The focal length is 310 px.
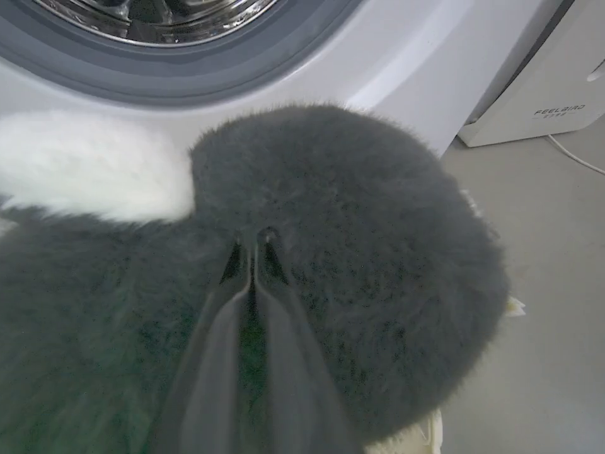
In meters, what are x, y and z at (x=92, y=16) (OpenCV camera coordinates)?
(-0.196, -0.199, 0.254)

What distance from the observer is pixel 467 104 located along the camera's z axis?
356 millimetres

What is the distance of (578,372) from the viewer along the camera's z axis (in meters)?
0.501

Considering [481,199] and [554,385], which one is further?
[481,199]

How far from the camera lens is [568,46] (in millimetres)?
559

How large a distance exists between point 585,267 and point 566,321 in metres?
0.144

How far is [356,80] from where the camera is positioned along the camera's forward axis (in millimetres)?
304

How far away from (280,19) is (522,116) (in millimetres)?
660

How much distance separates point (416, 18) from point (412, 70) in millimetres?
42

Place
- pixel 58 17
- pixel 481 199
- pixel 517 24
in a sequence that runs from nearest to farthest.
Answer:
pixel 58 17
pixel 517 24
pixel 481 199

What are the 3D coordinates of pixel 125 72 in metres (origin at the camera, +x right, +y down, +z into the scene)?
(-0.144, -0.127, 0.230)

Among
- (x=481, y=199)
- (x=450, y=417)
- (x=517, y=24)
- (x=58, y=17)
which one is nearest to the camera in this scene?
(x=58, y=17)

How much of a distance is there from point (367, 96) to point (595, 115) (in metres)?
0.814

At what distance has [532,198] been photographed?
2.335 ft

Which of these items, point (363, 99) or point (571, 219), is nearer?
point (363, 99)

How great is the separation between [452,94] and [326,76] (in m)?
0.140

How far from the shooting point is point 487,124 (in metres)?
0.705

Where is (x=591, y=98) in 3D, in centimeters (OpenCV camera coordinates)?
(62.7, -28.1, 71.3)

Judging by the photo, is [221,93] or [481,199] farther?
[481,199]

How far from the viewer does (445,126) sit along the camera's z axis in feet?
1.234

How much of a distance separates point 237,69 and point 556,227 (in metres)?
0.716

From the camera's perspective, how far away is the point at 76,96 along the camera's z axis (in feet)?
0.740

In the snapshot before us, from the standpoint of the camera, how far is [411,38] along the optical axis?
0.282 metres
